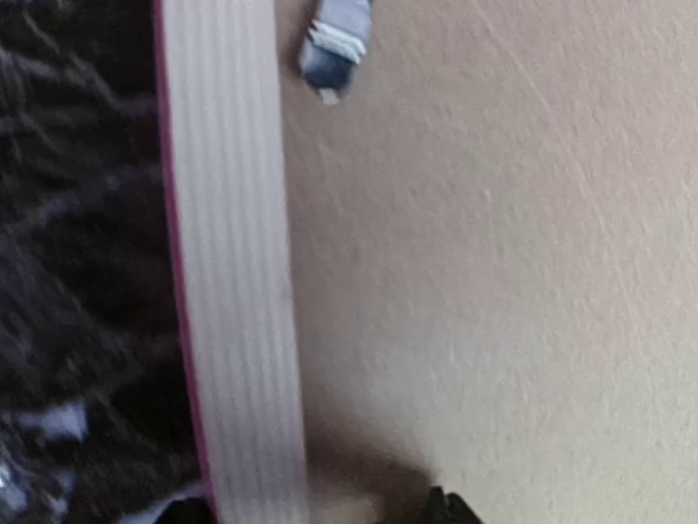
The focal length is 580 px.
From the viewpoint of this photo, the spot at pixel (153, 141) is 8 centimetres away.
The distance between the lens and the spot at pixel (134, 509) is 9 centimetres.
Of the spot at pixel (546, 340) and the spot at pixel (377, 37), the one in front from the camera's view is the spot at pixel (377, 37).
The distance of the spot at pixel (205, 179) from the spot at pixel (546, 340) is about 7 centimetres.
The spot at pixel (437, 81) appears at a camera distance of 9 centimetres.
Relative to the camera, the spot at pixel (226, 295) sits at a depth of 8 centimetres.
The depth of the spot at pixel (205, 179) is 8 centimetres.
